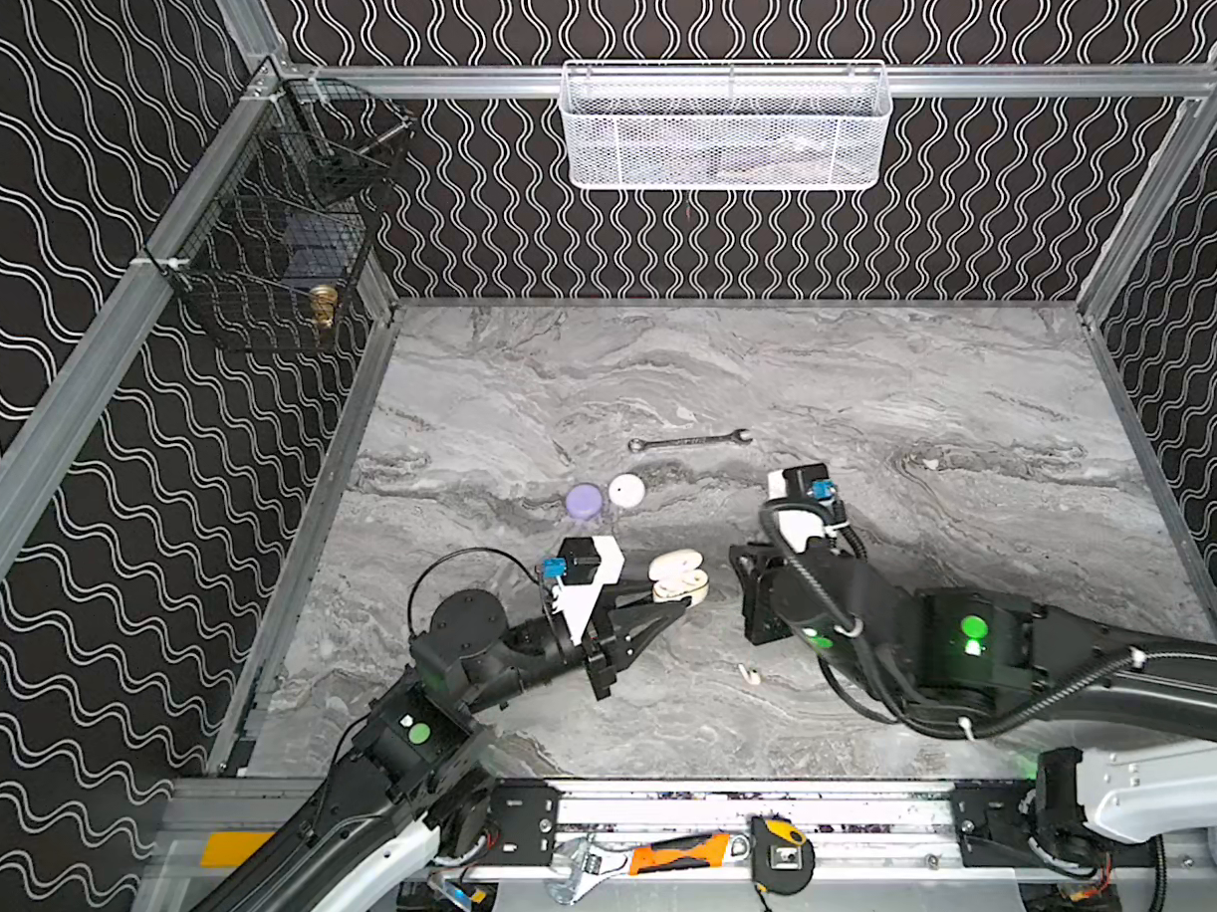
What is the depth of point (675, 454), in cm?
104.7
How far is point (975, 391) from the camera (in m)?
1.124
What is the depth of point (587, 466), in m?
1.039
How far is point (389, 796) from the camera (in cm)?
55.2
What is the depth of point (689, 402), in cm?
110.9
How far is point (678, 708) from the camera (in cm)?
83.9
